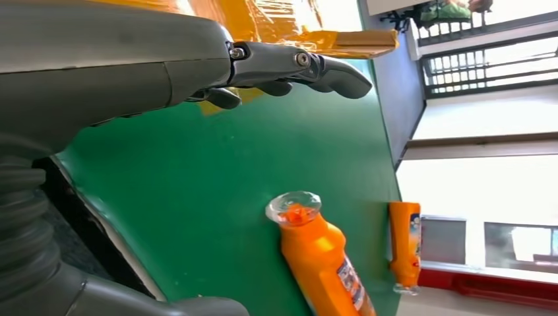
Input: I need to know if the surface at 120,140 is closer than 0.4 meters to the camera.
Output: yes
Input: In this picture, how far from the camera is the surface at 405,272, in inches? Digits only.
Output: 26.7
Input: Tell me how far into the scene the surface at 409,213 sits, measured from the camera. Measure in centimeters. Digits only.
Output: 66.1
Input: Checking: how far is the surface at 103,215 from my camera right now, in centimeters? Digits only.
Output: 18.9
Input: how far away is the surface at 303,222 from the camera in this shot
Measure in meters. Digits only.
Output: 0.314
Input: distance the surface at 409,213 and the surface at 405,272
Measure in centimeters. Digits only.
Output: 14.7
